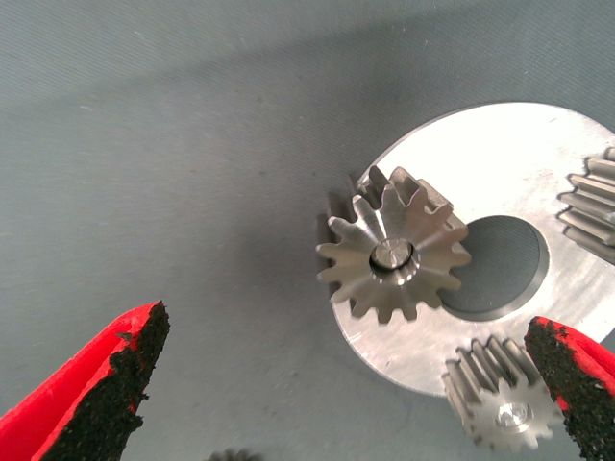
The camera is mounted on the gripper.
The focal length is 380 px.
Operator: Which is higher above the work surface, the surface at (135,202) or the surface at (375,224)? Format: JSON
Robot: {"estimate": "surface at (375,224)"}
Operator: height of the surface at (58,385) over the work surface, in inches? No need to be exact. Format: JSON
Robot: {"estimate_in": 4}
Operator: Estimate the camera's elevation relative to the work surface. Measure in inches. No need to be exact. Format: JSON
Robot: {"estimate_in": 6}
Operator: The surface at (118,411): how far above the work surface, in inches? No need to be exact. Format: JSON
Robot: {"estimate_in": 4}
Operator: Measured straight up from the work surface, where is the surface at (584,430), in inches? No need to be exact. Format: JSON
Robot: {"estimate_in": 4}
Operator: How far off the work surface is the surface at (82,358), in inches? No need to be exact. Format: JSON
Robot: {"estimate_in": 4}
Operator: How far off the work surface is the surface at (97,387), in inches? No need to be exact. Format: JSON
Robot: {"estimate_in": 4}
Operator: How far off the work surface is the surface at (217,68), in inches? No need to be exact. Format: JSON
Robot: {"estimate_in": 0}
